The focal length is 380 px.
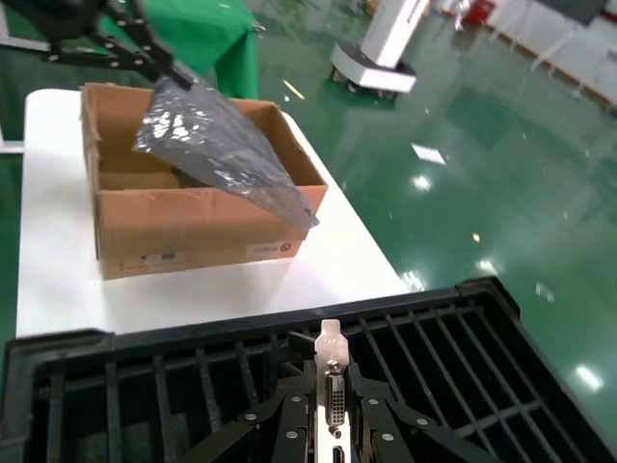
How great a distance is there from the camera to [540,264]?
2.363 metres

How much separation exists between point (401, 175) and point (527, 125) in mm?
2886

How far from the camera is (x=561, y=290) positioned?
7.341ft

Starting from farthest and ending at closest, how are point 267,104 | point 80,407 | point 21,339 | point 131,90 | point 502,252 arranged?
point 502,252 > point 267,104 > point 131,90 > point 80,407 > point 21,339

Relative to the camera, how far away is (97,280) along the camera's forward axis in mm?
522

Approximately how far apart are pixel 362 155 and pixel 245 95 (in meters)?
1.163

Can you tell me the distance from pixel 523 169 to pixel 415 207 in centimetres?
178.8

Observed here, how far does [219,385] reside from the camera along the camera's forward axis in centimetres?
38.6

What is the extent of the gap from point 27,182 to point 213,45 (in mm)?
1035

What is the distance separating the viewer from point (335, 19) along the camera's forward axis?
190.97 inches

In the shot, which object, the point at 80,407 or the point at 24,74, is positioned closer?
the point at 80,407

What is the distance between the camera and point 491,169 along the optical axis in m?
3.174

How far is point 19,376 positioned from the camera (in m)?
0.286

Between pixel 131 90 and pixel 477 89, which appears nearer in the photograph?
pixel 131 90

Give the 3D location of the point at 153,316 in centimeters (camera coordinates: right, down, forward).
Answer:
(-21.4, 11.3, 51.3)

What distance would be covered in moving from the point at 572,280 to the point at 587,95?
5302mm

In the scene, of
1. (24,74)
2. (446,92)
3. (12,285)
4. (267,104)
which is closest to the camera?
(267,104)

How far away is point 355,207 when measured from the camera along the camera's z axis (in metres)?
2.083

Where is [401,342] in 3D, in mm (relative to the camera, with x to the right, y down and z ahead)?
(110, 132, 457)

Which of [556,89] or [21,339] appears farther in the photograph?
[556,89]

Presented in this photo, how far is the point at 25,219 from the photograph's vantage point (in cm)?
54.9

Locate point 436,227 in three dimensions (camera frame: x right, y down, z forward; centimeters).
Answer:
(74.6, -4.0, 224.1)

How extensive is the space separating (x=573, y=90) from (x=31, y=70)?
289.22 inches
